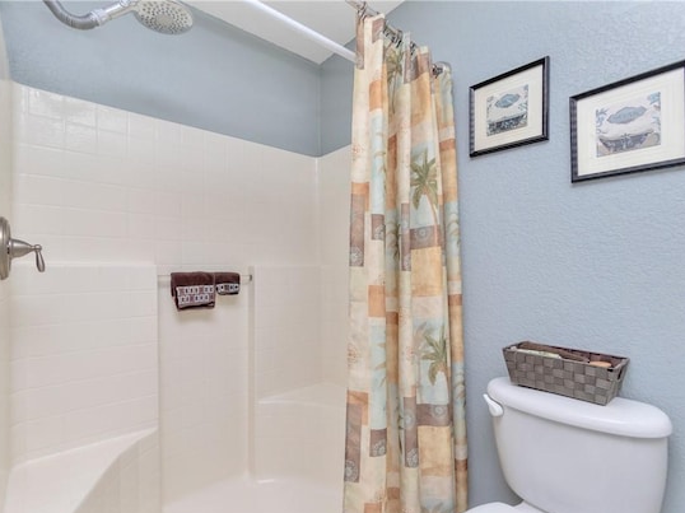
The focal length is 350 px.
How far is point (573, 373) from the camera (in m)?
0.96
